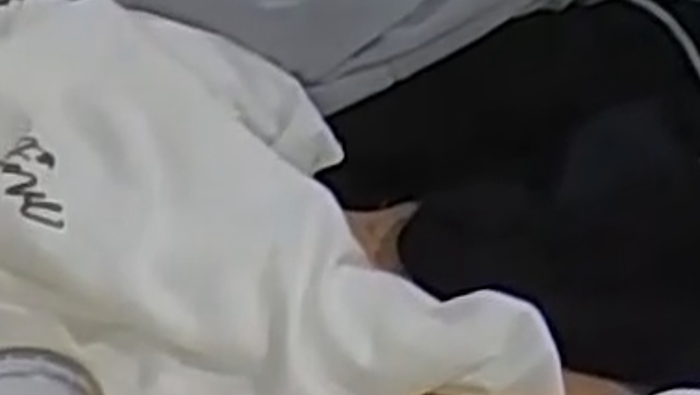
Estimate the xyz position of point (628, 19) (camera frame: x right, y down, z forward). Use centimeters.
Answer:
(15.2, -9.7, 71.2)

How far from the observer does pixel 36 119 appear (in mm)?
620

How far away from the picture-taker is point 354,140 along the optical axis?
690 millimetres

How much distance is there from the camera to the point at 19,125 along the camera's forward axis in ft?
1.959

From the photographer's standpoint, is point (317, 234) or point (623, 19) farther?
point (623, 19)

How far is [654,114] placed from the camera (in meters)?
0.666

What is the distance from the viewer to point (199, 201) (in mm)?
603

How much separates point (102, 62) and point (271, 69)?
0.091m

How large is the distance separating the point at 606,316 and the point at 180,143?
0.223m

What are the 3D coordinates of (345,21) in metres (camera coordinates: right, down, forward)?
(-0.003, -0.091, 0.667)

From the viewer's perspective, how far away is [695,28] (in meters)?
0.763

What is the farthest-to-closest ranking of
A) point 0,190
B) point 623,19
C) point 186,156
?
point 623,19, point 186,156, point 0,190

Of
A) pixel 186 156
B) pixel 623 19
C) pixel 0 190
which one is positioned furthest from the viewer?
pixel 623 19

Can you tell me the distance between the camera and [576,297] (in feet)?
2.001

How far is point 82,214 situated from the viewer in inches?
23.05

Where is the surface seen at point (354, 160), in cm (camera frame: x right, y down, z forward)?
(0.2, -2.0, 68.9)

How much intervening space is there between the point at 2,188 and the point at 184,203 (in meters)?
0.086

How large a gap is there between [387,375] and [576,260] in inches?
4.68

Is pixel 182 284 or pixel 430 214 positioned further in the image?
pixel 430 214

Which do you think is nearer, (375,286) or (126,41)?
(375,286)

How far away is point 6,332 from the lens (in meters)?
0.594

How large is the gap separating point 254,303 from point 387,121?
0.162m

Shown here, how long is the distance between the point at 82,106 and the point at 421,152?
0.581 ft
